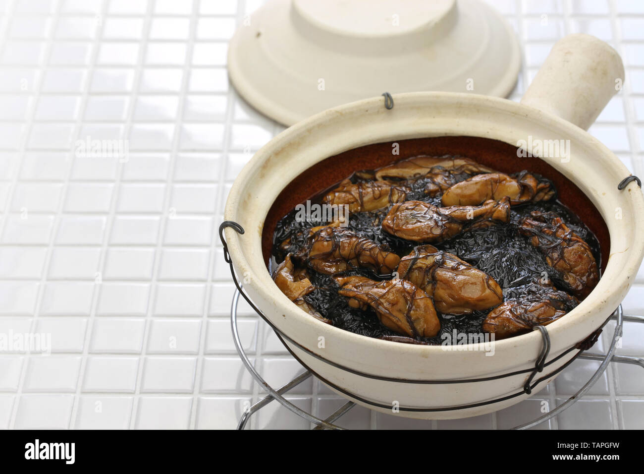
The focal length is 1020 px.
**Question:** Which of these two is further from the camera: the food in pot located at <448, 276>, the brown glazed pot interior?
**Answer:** The brown glazed pot interior

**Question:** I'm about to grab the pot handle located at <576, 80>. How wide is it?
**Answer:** About 4 cm

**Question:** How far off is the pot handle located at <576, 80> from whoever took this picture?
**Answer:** About 54 cm

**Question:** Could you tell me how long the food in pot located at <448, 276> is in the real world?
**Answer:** About 15 cm

